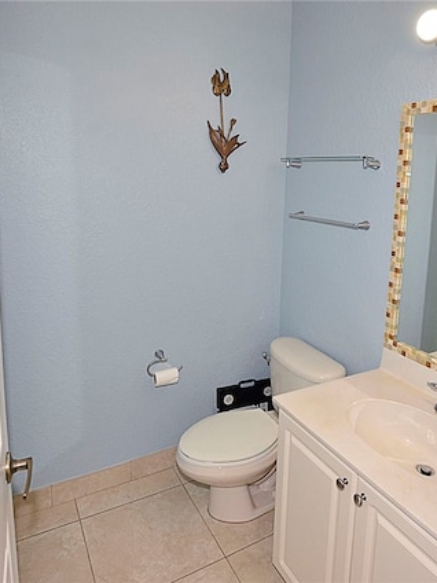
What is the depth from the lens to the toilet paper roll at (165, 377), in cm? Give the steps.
Edge pixels: (151, 379), (180, 371)
Physical size across the line of sight ~ 14.6 cm
Size in pixels = sqrt((180 - 151)**2 + (379 - 371)**2) = 30 px
Focal length ~ 470 px
Depth = focal length * physical size / size in pixels = 470 * 14.6 / 30 = 228.7 cm
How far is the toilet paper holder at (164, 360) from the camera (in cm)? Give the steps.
Edge pixels: (146, 367), (183, 367)
Physical size across the line of sight ~ 19.0 cm
Size in pixels = 183 - 146 = 37 px
Depth = focal length * physical size / size in pixels = 470 * 19.0 / 37 = 241.4 cm
